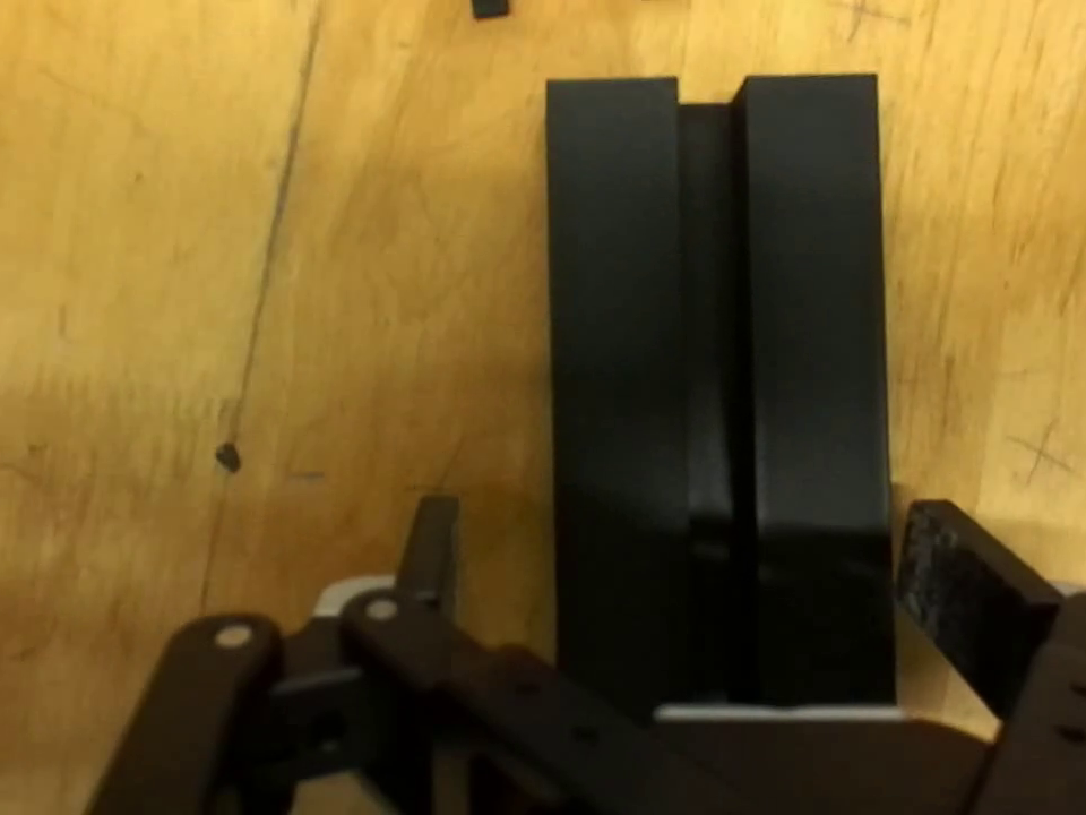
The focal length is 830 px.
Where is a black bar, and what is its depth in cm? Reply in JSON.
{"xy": [617, 318], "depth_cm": 15.8}
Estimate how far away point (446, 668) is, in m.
0.096
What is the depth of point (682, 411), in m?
0.157
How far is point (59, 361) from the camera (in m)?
0.172
